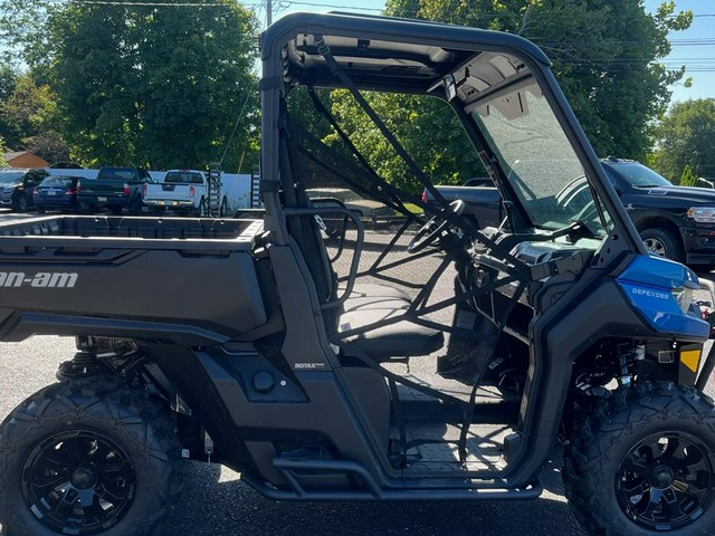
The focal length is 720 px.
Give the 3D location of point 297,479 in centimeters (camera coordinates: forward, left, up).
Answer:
(316, 27, -94)

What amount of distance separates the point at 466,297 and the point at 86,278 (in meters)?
1.71

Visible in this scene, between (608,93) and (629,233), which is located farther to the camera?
(608,93)

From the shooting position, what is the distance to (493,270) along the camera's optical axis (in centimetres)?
377

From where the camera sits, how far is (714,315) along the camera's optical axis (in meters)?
3.74

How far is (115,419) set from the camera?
3.10 metres

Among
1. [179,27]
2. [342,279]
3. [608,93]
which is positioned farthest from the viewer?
[179,27]

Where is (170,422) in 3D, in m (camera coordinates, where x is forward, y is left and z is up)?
(3.25, 0.85, -0.71)

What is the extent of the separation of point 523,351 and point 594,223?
2.86ft

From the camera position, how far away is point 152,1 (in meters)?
29.6

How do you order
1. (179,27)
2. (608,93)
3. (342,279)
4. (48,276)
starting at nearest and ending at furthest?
(48,276) → (342,279) → (608,93) → (179,27)

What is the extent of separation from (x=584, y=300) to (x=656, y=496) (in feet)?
3.28

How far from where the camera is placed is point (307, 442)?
319cm

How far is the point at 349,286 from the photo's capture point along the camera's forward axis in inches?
131

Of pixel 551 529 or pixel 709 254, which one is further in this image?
pixel 709 254

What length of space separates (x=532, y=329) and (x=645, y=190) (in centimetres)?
1018

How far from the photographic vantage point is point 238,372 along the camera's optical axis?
317cm

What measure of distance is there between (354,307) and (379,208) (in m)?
0.53

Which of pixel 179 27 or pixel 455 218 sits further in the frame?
pixel 179 27

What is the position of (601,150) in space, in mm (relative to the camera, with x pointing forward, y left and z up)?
(23149, -7826, 3773)

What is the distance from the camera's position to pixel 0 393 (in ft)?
18.4

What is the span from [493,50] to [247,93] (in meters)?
26.4

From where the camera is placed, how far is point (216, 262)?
9.94 feet
